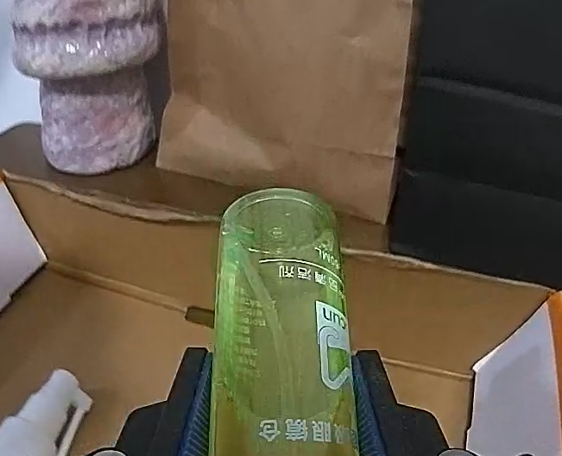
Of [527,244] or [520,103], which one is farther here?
[527,244]

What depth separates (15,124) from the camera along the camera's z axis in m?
0.587

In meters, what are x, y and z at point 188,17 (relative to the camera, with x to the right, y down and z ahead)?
(-0.075, -0.170, 0.400)

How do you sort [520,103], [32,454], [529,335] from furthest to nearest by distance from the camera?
[520,103], [529,335], [32,454]

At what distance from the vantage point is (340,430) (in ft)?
0.314

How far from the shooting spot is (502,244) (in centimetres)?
33.5

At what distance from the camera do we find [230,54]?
39.1 cm

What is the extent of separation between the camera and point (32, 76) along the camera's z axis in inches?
15.06

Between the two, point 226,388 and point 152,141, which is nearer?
point 226,388

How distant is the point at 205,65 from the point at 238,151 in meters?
0.076

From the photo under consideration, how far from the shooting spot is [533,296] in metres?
0.228

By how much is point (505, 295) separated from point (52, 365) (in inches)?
9.24

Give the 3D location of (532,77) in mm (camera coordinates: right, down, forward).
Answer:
(149, -90, 281)

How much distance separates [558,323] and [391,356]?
0.314ft

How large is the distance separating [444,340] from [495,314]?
0.032 m

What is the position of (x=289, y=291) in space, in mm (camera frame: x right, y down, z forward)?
(2, 14, 113)

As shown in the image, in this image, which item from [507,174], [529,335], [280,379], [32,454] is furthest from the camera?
[507,174]

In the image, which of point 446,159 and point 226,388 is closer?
point 226,388

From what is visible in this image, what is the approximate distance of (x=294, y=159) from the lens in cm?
39.7

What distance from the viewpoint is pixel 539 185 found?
0.309 metres

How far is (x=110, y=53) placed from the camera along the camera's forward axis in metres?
0.379

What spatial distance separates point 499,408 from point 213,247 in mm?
163

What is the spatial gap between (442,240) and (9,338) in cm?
28.3
